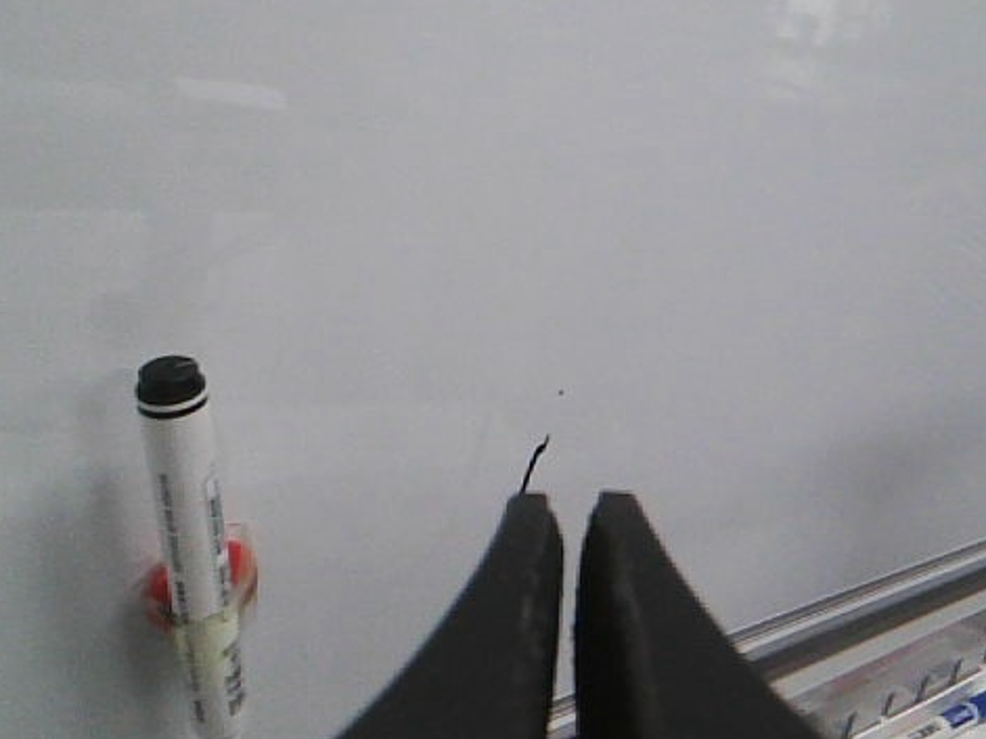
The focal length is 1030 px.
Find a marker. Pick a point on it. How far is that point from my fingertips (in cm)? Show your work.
Where the fingertips would meet: pixel (573, 568), depth ≈ 11.6 cm
Marker: pixel (172, 390), depth ≈ 23.1 cm
Ahead = object depth - fingertip depth = 23.1 - 11.6 = 11.5 cm
Right of the fingertips ≈ -9.0 cm
Down from the fingertips ≈ -0.7 cm
Straight-line distance = sqrt(ahead^2 + right^2 + down^2) = sqrt(11.5^2 + (-9.0)^2 + (-0.7)^2) = 14.6 cm
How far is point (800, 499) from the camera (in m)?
0.467
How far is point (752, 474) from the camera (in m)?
0.435
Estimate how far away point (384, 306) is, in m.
0.288
